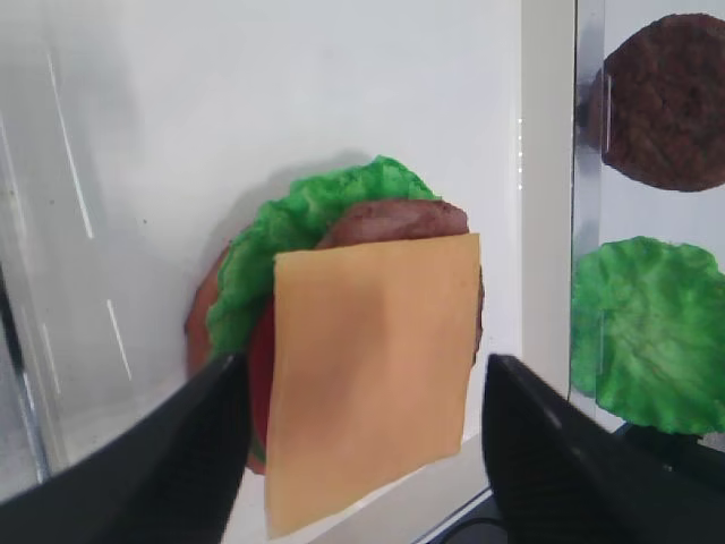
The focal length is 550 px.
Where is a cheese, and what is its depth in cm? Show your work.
Location: (376, 317)
Endpoints: (367, 493), (378, 243)
Span in the image = sqrt((378 - 367)^2 + (493 - 243)^2) = 250 px
Physical span: about 8.1 cm
Depth = focal length * physical span / span in the image = 550 * 8.1 / 250 = 17.8 cm
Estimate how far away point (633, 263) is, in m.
0.323
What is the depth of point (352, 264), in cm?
16.0
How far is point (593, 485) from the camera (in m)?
0.071
